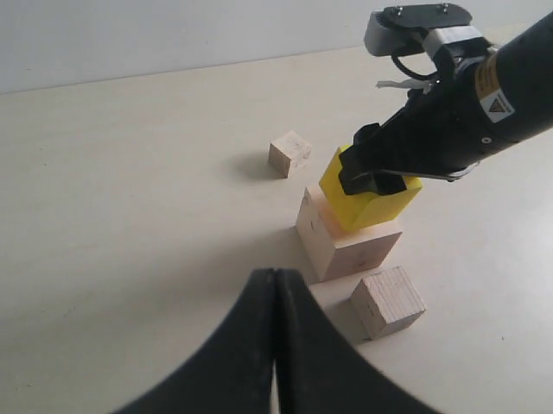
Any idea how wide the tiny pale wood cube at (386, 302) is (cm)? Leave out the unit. 6.5
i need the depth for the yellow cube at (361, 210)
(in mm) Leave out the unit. 384
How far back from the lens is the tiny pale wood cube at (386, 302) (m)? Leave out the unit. 0.412
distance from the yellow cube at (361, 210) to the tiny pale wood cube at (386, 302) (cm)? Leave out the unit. 9.8
